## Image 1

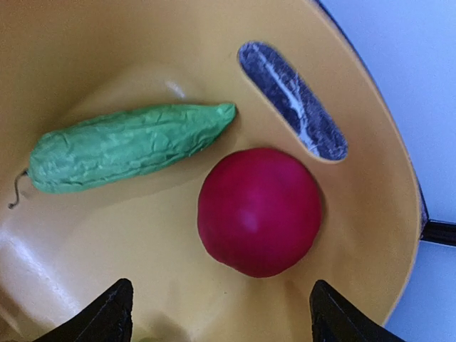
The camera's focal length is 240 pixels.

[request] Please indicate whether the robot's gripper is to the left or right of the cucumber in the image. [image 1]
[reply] Right.
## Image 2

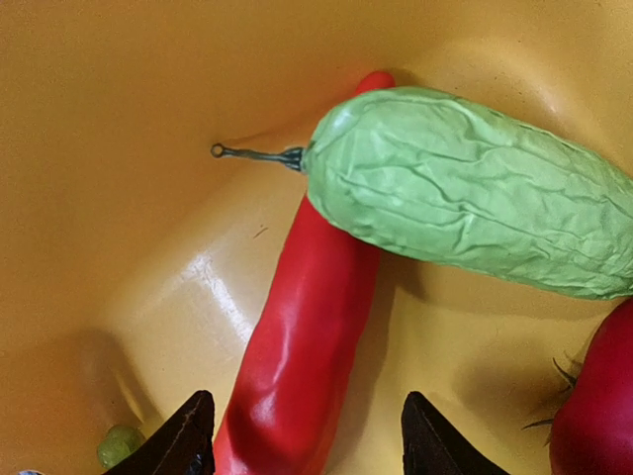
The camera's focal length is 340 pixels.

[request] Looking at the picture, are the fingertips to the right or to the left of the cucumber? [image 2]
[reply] Left.
